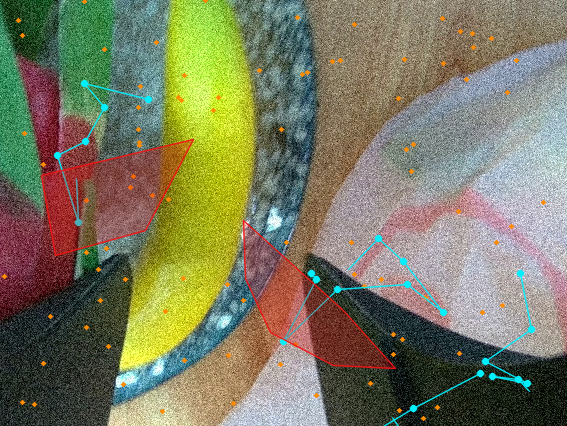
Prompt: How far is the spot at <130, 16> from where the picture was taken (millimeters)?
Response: 145

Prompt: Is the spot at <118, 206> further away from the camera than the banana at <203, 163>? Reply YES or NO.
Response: YES.

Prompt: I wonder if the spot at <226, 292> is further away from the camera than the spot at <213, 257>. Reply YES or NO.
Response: YES.

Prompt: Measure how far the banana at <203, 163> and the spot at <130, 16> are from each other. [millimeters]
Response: 59

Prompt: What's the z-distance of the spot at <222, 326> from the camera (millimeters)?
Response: 206

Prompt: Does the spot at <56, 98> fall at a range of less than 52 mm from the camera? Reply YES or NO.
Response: NO.

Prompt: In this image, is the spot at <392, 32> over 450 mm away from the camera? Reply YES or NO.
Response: NO.

